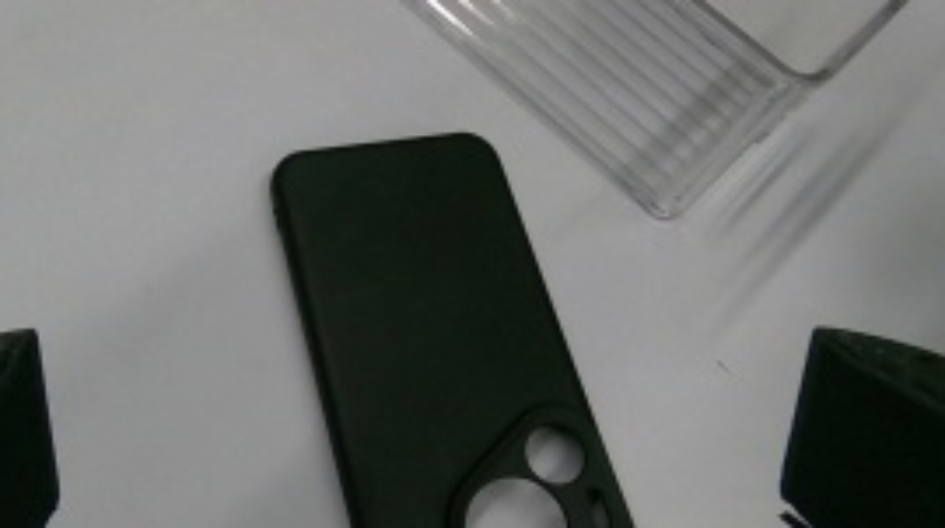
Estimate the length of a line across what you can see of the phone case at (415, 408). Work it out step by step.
True size: about 7.5 cm
Opposite edges: (331, 430), (572, 370)
Size in pixels = sqrt((572 - 331)^2 + (430 - 370)^2) = 248 px
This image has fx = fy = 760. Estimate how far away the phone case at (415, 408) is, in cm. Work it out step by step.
Distance from the camera = focal length * true size / size in pixels = 760 * 7.5 / 248 = 23.0 cm
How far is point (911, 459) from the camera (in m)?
0.07
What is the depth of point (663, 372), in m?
0.25
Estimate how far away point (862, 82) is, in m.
0.31
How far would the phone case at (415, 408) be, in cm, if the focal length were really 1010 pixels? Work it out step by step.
Distance from the camera = focal length * true size / size in pixels = 1010 * 7.5 / 248 = 30.5 cm
